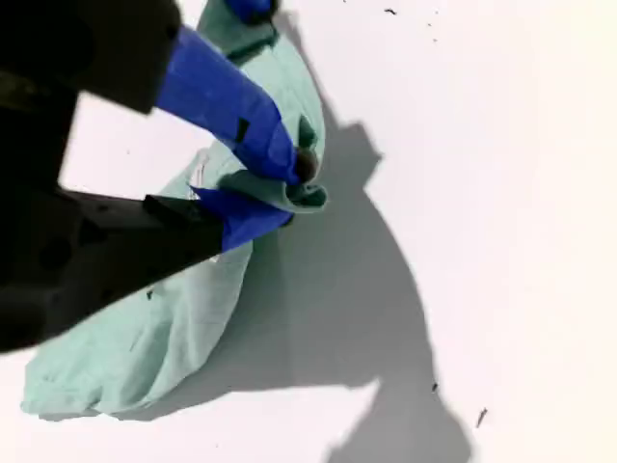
Prompt: How far off is pixel x=509, y=190 from pixel x=525, y=214? Report lengths in centimeters.
Response: About 1.1 cm.

Prompt: Quick one: depth of pixel x=525, y=214? Report lengths in centimeters.
Response: About 14.3 cm.

Prompt: Camera distance of pixel x=509, y=190? Report lengths in centimeters.
Response: About 14.7 cm.

